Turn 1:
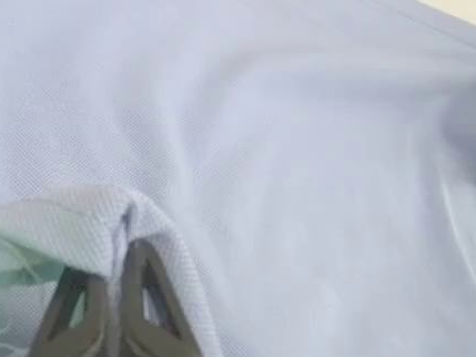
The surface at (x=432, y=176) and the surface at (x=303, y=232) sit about 14.0 centimeters from each other.
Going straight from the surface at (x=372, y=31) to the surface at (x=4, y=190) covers 25.8 centimeters.
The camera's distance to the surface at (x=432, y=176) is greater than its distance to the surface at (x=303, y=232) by 11.1 centimeters.
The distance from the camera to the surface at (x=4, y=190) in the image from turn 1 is 14.5 centimeters.
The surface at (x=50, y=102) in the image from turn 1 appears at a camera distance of 16.8 centimeters.
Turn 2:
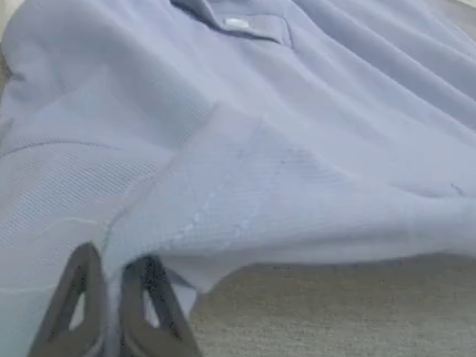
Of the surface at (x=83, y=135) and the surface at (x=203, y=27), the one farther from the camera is the surface at (x=203, y=27).
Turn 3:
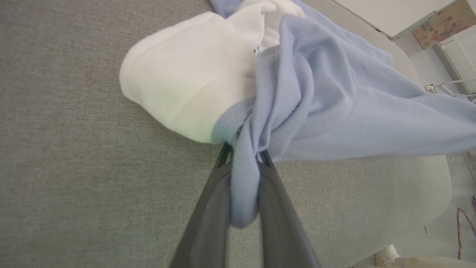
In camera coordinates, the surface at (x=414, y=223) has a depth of 30.8 centimeters.
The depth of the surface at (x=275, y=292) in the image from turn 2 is 22.3 centimeters.
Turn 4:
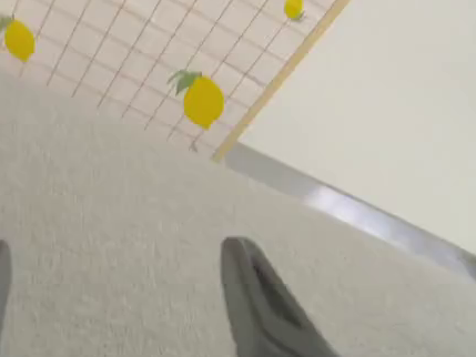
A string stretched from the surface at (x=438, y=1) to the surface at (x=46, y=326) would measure 110.5 centimeters.
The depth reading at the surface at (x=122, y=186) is 35.0 centimeters.
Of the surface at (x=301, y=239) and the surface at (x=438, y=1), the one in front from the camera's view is the surface at (x=301, y=239).
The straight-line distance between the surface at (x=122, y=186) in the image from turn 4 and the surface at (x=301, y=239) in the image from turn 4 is 16.5 centimeters.
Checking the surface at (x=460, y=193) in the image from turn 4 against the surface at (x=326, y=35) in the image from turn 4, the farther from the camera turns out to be the surface at (x=460, y=193) in the image from turn 4.
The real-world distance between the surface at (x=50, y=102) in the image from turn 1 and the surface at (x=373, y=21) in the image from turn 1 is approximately 23.4 centimeters.
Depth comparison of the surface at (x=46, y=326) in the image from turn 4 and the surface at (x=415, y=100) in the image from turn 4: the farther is the surface at (x=415, y=100) in the image from turn 4.
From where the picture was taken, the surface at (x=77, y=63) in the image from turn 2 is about 19.1 centimeters away.
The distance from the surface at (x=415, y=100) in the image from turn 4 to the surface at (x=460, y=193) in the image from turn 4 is 33.5 centimeters.
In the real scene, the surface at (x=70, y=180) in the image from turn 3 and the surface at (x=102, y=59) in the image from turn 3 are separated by 9.0 centimeters, point to point.
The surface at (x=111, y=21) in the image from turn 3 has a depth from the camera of 14.5 centimeters.
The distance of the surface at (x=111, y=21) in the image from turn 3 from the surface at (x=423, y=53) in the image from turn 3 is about 311.2 centimeters.
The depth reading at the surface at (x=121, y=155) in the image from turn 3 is 12.8 centimeters.
